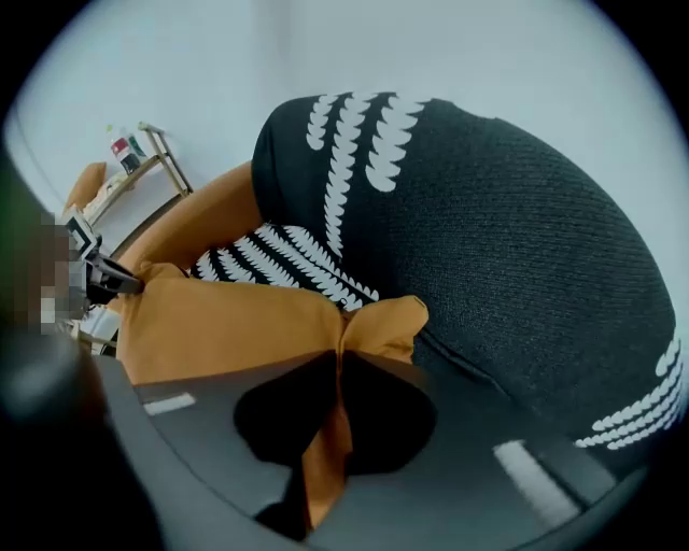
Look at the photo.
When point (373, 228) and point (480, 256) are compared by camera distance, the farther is point (373, 228).
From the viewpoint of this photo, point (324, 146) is 0.20m away.
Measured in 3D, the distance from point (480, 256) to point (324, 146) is 0.25m.
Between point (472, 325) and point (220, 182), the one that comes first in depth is point (472, 325).
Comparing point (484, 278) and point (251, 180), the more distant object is point (251, 180).
